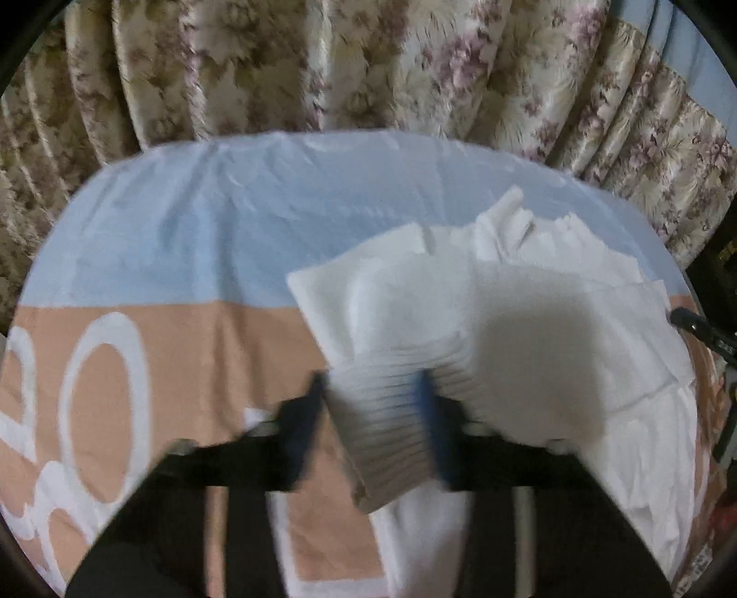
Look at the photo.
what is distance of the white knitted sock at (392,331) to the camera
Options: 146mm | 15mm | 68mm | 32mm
146mm
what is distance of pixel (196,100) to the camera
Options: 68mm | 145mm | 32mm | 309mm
309mm
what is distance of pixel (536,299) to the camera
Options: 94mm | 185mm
185mm
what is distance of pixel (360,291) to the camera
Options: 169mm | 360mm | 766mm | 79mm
169mm
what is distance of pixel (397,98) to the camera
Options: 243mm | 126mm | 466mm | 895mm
466mm
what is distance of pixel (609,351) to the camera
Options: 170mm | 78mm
170mm
